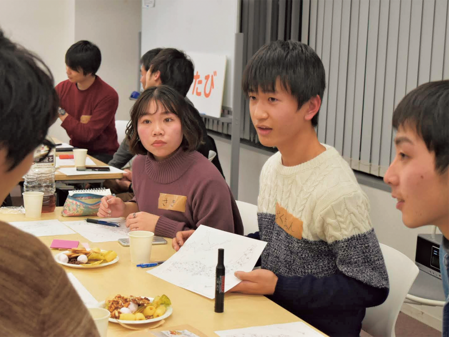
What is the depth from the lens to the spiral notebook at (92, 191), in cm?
321.9
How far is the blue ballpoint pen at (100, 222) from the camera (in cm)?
303.2
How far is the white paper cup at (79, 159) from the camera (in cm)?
404.0
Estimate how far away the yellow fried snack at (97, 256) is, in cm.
264.7
